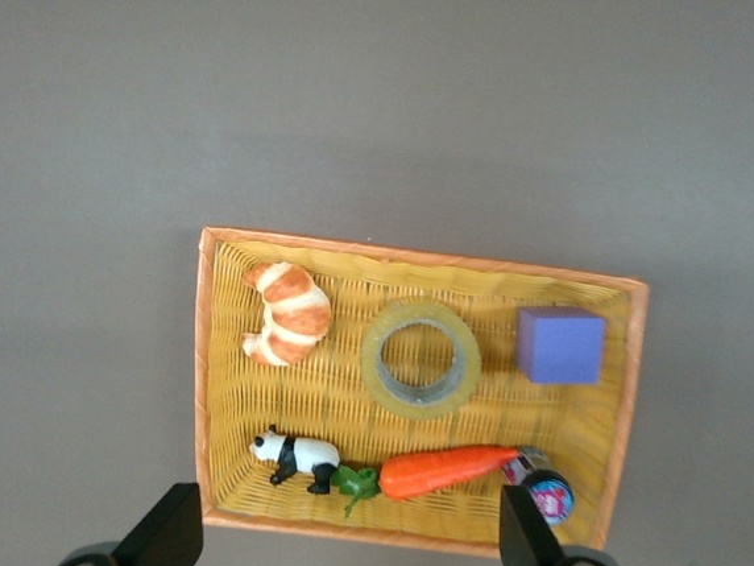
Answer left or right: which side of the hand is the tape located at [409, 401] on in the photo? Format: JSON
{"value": "right"}
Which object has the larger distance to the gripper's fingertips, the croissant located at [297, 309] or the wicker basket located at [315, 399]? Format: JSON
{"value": "wicker basket"}
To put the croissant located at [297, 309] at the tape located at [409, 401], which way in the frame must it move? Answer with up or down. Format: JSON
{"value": "down"}
